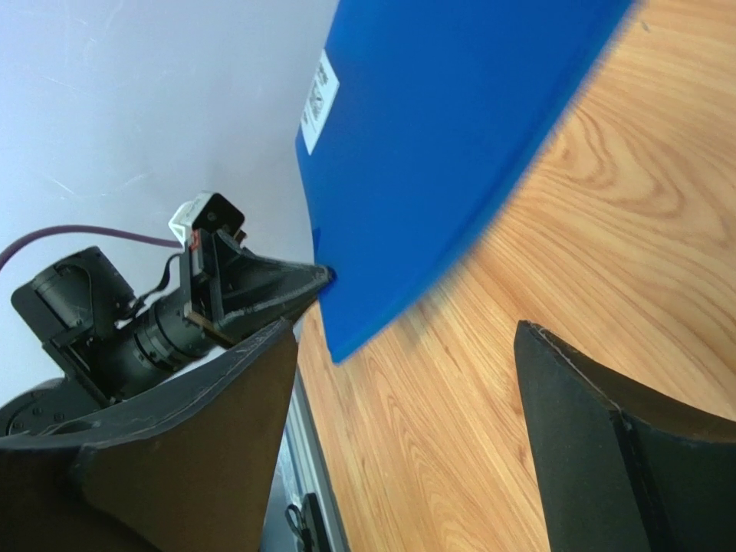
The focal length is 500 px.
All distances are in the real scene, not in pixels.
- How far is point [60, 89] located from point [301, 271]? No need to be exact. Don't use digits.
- Two hundred seventy-six millimetres.
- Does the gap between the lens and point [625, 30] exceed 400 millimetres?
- Nope.
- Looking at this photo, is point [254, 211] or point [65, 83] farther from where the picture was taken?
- Point [254, 211].
